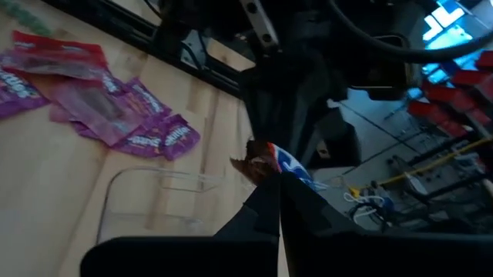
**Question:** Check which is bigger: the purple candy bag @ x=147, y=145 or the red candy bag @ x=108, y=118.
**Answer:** The red candy bag

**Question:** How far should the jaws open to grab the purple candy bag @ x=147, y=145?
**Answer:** 3.7 centimeters

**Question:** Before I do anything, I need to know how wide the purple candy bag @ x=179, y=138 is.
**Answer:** 6.4 centimeters

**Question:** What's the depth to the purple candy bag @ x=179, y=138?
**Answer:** 41.6 centimeters

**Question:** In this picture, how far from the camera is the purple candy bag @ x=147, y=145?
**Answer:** 37.7 centimeters

